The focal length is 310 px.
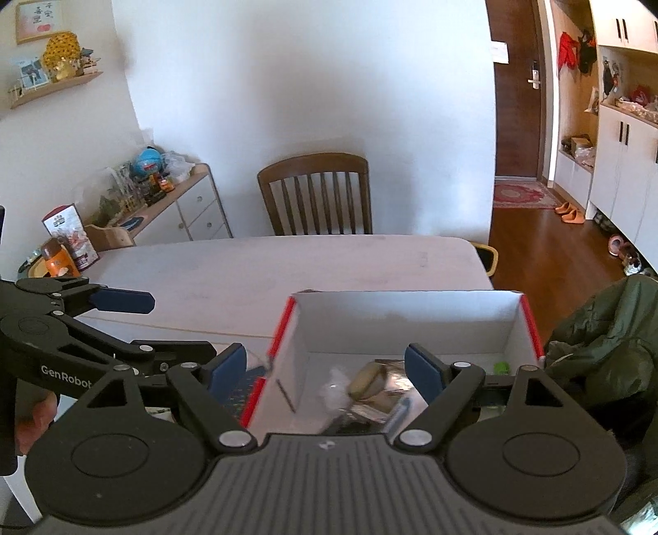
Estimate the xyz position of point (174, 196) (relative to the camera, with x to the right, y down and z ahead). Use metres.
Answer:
(-0.619, -0.314, 1.121)

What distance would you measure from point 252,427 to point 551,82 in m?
3.130

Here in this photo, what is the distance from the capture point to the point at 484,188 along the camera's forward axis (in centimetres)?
118.7

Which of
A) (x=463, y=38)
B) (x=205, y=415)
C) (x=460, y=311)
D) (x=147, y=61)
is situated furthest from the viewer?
(x=147, y=61)

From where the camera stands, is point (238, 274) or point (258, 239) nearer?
point (238, 274)

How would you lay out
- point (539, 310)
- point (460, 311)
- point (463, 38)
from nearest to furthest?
point (460, 311) < point (463, 38) < point (539, 310)

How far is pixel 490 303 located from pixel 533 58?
297.0 cm

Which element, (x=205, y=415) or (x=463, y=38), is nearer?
(x=205, y=415)

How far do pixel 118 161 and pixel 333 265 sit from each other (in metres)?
1.225

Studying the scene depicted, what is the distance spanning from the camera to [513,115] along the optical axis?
7.148 feet

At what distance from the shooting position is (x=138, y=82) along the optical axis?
3.530 feet

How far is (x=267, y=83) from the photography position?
42.03 inches

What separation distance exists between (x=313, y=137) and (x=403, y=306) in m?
1.052

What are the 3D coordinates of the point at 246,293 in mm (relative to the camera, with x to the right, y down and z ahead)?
(-150, 37, 566)

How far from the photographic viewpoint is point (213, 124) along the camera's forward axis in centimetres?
120.7

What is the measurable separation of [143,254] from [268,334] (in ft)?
1.845

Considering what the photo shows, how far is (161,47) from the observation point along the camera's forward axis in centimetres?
96.7

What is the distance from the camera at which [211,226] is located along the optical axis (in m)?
1.376

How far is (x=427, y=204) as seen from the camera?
129.3cm

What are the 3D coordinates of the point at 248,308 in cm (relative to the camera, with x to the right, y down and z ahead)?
(-13.7, 6.2, 53.0)

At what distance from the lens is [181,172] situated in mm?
1247

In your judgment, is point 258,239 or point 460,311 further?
point 258,239

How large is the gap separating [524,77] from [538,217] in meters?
1.335
